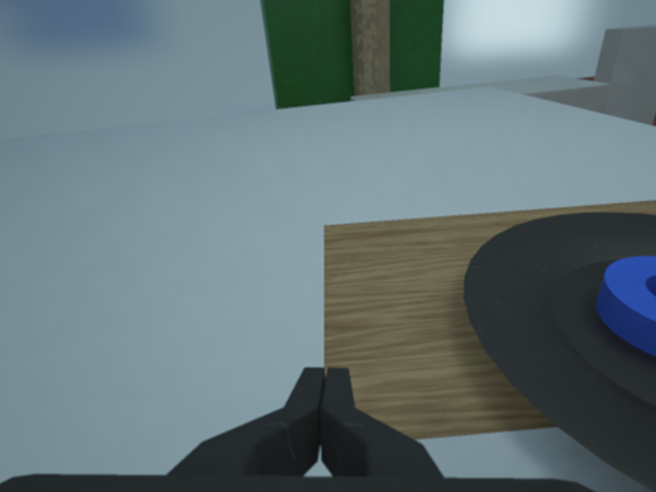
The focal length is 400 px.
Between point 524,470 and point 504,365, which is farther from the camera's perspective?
point 504,365

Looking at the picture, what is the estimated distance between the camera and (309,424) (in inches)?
3.56

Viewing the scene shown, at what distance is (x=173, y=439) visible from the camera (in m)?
0.18

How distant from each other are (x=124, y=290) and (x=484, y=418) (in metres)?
0.24

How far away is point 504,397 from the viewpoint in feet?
0.59

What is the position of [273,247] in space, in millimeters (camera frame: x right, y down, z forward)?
(-43, 1, 320)

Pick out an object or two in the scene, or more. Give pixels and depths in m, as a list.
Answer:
- plate (619,380): 0.176 m

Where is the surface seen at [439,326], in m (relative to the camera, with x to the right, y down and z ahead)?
(0.064, 0.046, 0.224)

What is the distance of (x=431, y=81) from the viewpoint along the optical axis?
178.0 centimetres

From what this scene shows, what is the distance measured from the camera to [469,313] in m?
0.21

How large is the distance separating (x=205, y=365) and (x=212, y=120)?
0.65m

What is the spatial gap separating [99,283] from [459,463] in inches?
10.40

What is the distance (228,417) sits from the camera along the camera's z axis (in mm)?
186

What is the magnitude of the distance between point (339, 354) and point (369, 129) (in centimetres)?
47.9

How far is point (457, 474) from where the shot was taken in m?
0.15

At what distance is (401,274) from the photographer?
27.2 cm
